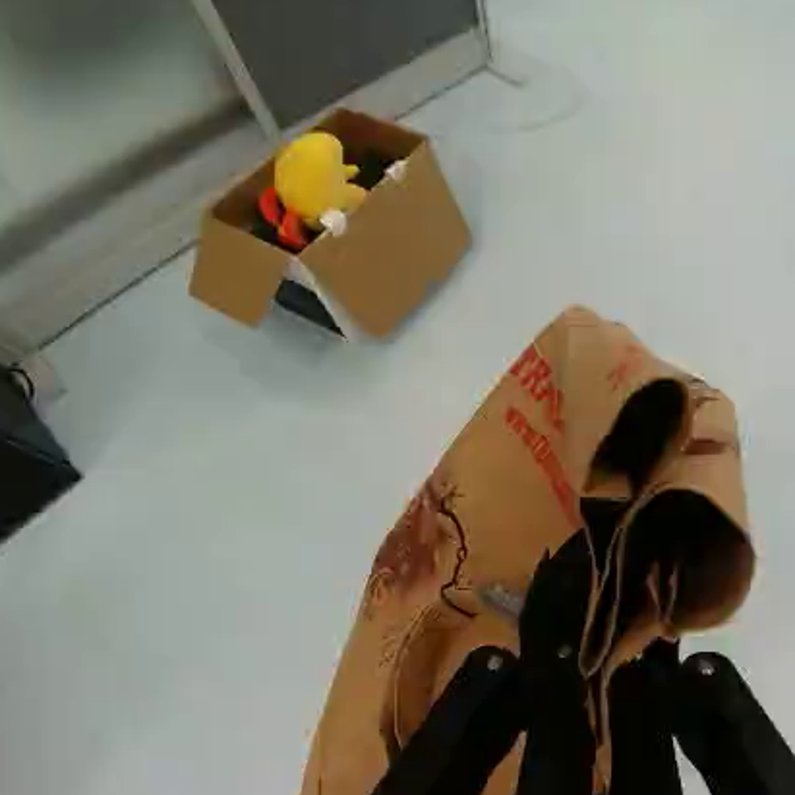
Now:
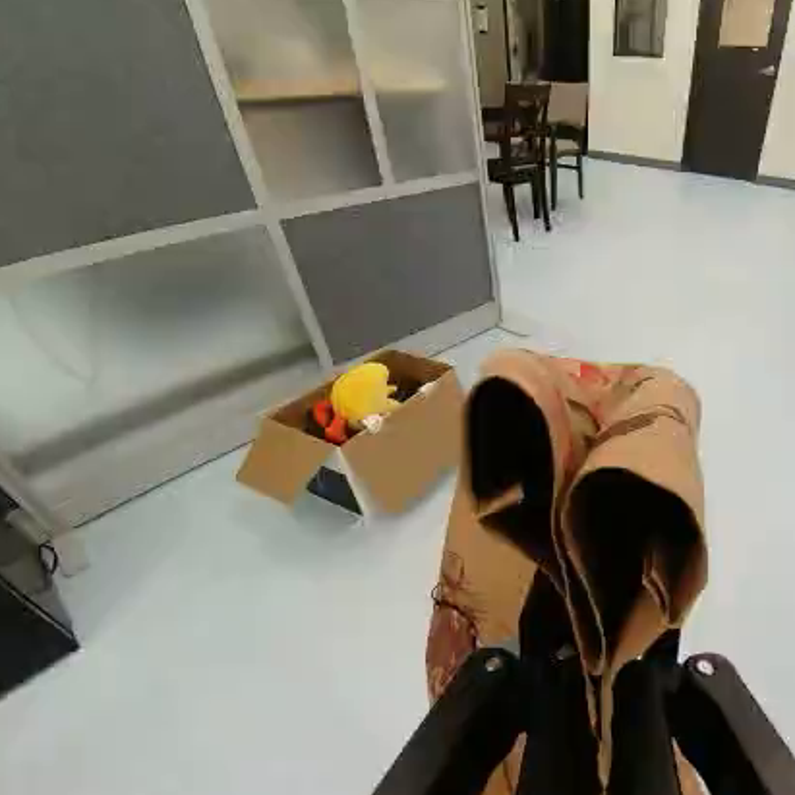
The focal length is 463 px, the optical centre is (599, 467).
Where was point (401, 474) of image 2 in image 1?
[380, 289]
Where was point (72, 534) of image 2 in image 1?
[40, 355]
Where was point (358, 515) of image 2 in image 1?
[340, 337]
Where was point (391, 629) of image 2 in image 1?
[392, 464]
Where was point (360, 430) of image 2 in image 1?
[320, 231]
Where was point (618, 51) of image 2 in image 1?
out of view
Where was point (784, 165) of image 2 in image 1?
out of view
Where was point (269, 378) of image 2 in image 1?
[204, 151]
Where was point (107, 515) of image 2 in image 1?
[69, 330]
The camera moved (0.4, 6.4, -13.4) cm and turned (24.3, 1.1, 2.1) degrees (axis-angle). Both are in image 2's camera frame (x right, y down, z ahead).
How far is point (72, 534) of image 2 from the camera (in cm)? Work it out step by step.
Same point in image 1: (40, 355)
Lens distortion: too large to triangulate
Depth by eye ≈ 130.7 cm
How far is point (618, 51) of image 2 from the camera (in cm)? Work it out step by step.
Same point in image 1: out of view, so can't triangulate
Depth by eye ≈ 610.6 cm
